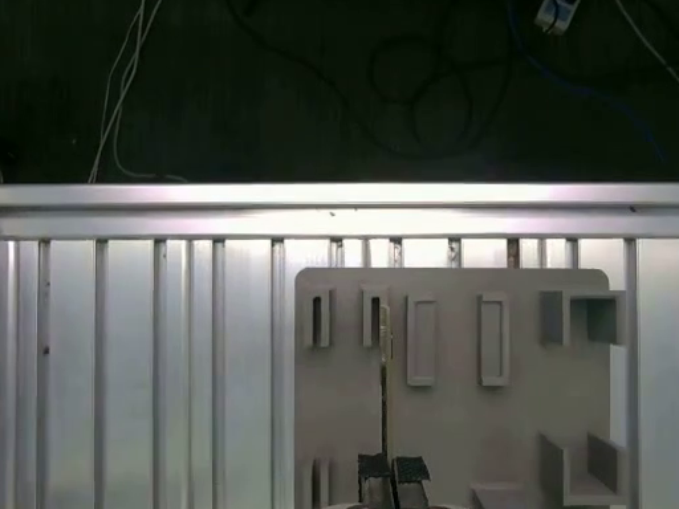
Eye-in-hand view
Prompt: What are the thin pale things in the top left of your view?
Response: Cables or wires

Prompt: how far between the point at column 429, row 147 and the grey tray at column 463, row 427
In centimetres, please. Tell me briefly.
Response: Straight line: 93.1 cm.

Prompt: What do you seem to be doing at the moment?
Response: Handling a thin strip-like part at a grey fixture board

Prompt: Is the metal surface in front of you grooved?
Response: Yes

